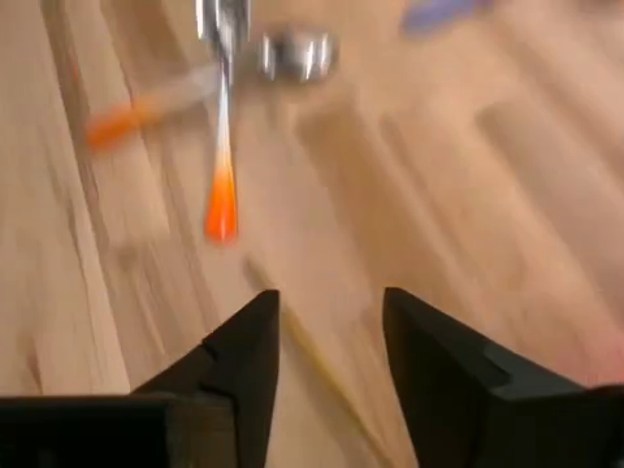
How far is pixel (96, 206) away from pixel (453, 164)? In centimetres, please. Approximately 20.1 centimetres.
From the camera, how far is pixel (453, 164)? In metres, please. I'd estimate 0.228 metres.
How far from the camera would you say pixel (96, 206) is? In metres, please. Close to 0.238 metres.
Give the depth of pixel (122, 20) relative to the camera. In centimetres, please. Depth: 28.3 centimetres.
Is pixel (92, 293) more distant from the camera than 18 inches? no
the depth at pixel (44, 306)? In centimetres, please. It's about 22.1 centimetres away.
